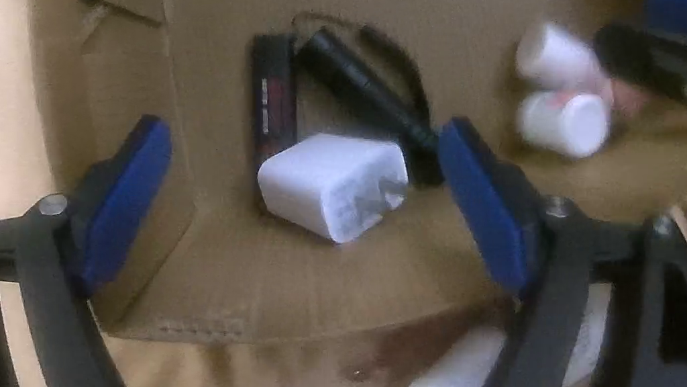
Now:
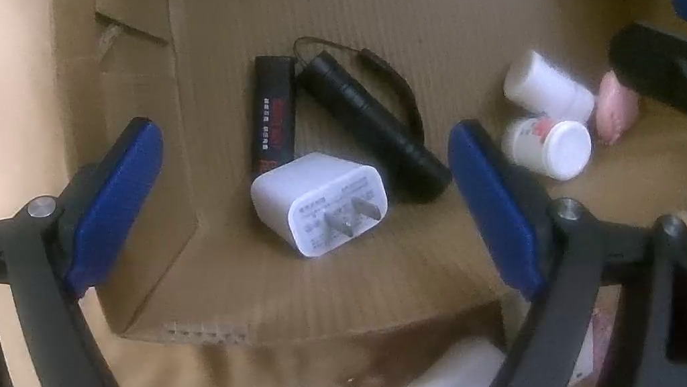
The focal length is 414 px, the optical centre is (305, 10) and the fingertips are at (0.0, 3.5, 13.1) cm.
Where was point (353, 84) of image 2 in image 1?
[355, 62]
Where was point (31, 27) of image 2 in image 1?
[22, 11]
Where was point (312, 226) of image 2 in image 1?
[343, 209]
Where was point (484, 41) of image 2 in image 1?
[492, 13]
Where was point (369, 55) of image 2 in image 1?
[371, 31]
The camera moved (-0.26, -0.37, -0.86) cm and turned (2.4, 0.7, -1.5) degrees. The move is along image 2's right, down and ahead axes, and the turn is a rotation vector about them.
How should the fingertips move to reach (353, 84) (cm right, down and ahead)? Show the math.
Match in image 1: (355, 62)
Lens distortion: small
Without the rotation = (355, 62) rotated by (-2.4, -0.7, 1.5) degrees = (349, 81)
Disparity in x = 349 - 353 = -4 px, too small to triangulate
Estimated depth ≈ 18.0 cm
Right of the camera = (x - centre x) × depth / focal length = (353 - 305) × 18.0 / 414 = 2.1 cm
Down from the camera = (y - centre y) × depth / focal length = (84 - 10) × 18.0 / 414 = 3.2 cm
Offset = (right, down, depth) - fingertips = (2.1, 3.2, 18.0) - (0.0, 3.5, 13.1) = (2.1, -0.3, 4.9) cm
Between the fingers? no
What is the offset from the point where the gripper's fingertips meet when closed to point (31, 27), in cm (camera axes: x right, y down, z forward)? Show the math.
Match in image 1: (22, 11)
Lens distortion: too large to triangulate
Estimated depth ≈ 21.7 cm
Right of the camera ≈ -17.1 cm
Down from the camera ≈ 1.0 cm
Offset = (right, down, depth) - fingertips = (-17.1, 1.0, 21.7) - (0.0, 3.5, 13.1) = (-17.1, -2.5, 8.6) cm
Between the fingers? no
